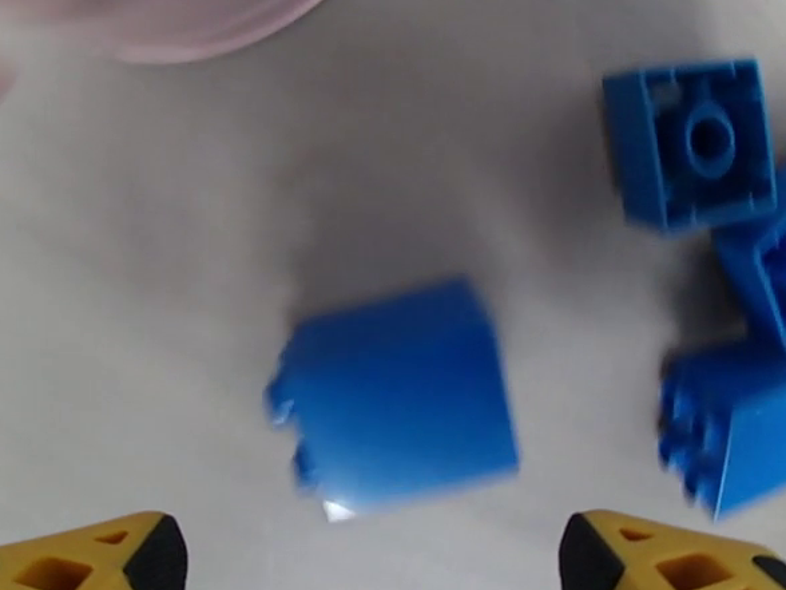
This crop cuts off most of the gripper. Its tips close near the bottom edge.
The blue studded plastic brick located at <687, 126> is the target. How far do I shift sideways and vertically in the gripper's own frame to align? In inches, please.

Move the gripper 2.4 in to the right and 2.8 in up.

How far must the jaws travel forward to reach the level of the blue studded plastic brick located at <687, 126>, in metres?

0.033 m ahead.

